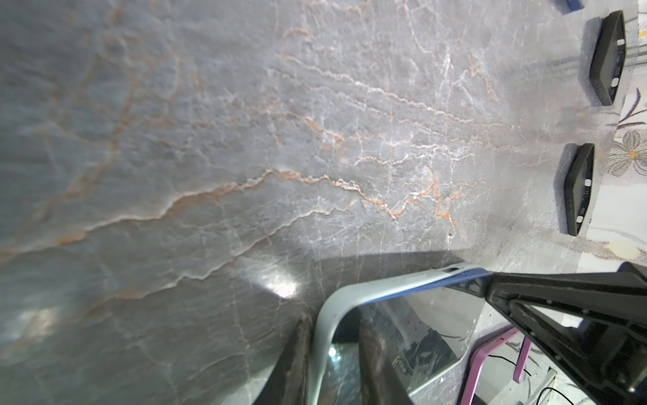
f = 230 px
> depth from camera for the spot at (160,182)
I need it in cm.
About 6.2 cm.
> depth from camera for the spot at (363,369)
I need it in cm.
About 7.6 cm.
> depth from camera for the spot at (402,63)
I need it in cm.
About 10.4 cm.
> depth from camera for the spot at (232,190)
I need it in cm.
About 7.2 cm.
> depth from camera for the spot at (213,336)
I need it in cm.
About 7.7 cm.
